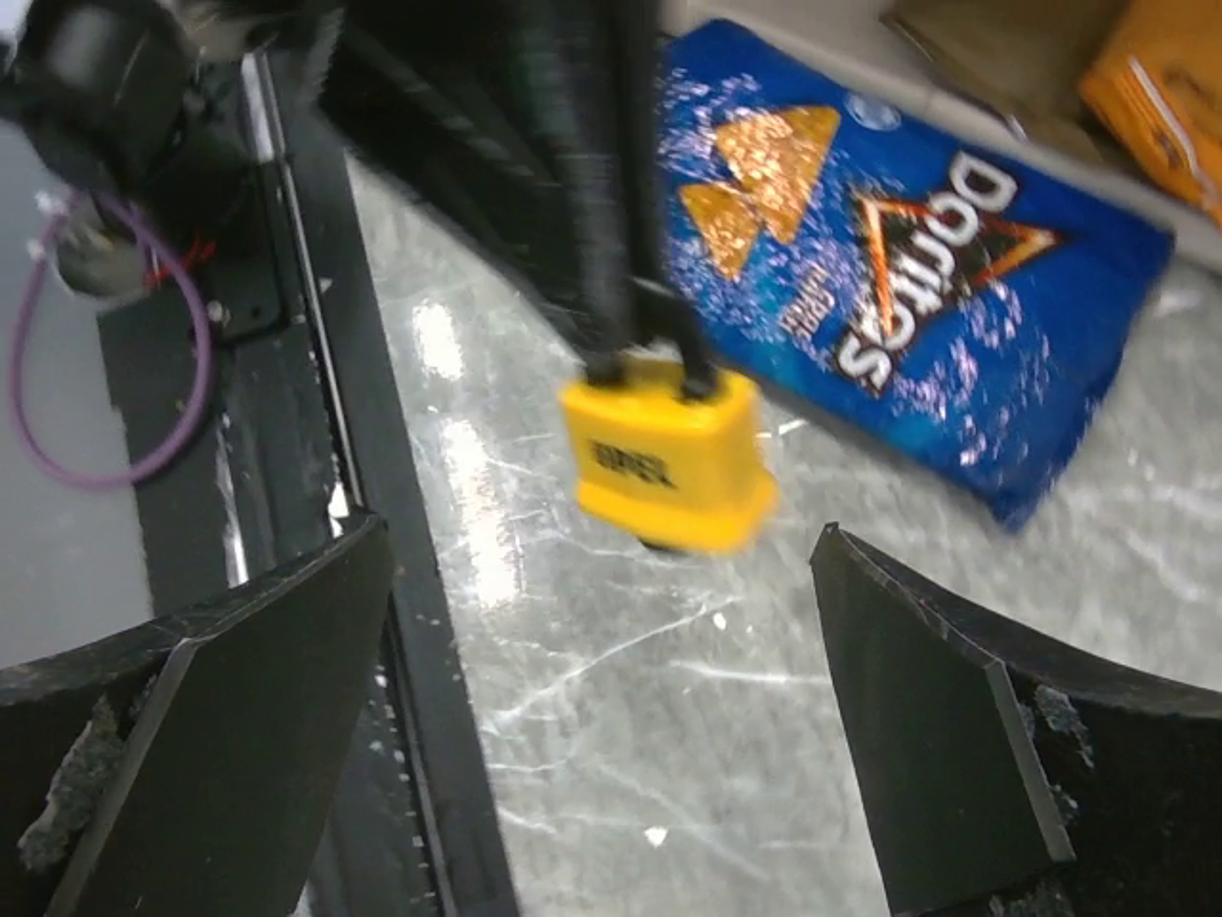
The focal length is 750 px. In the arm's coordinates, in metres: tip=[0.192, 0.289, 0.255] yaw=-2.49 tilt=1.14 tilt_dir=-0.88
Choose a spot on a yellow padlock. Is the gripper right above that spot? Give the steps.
Yellow padlock: pixel (673, 472)
Where the gripper would land: (661, 615)
Gap right in the picture ≈ 0.014 m
Gap up in the picture ≈ 0.018 m
Picture right, in the arm's axes = (cos(yaw), sin(yaw)) = (cos(-2.49), sin(-2.49)) = (-0.795, -0.606)
Picture up, in the arm's axes = (-sin(yaw), cos(yaw)) = (0.606, -0.795)
Move = gap right × picture right + gap up × picture up = 0.014 × (-0.795, -0.606) + 0.018 × (0.606, -0.795) = (0.000, -0.023) m
Goal = tip + move = (0.192, 0.289) + (0.000, -0.023) = (0.192, 0.266) m
Distance to move = √(0.000² + (-0.023)²) = 0.023 m
Lined up (within 0.02 m)? 0.023 ≥ 0.02, so no
